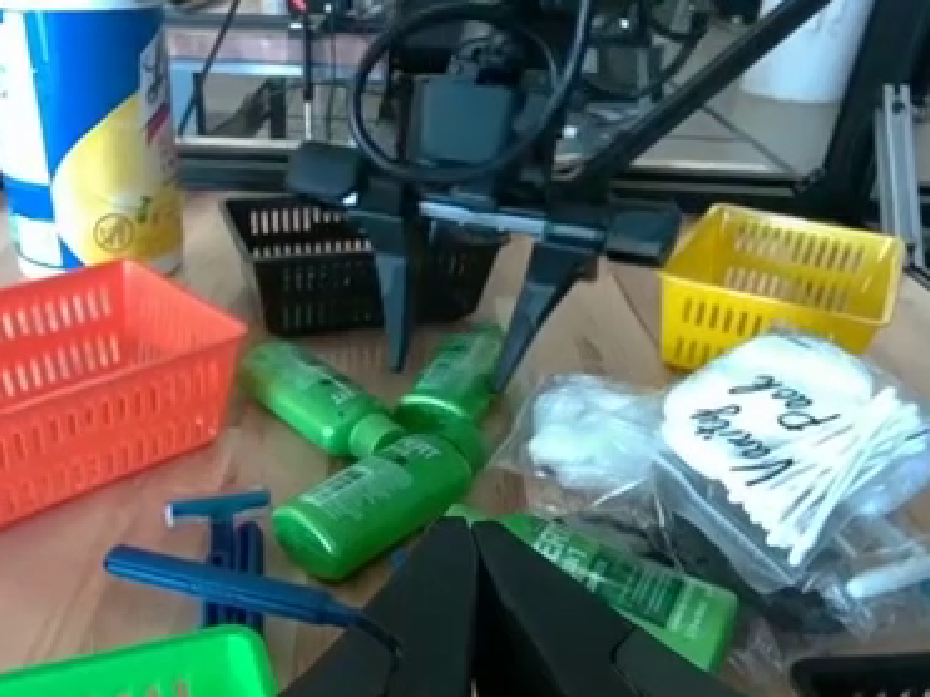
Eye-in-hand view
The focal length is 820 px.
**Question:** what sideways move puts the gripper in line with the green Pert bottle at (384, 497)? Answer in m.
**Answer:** 0.015 metres left

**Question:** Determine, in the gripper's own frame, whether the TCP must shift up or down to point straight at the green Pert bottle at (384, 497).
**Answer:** Down

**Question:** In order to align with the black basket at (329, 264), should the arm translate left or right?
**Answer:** Left

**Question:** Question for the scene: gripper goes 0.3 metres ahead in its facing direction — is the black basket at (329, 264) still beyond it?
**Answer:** Yes

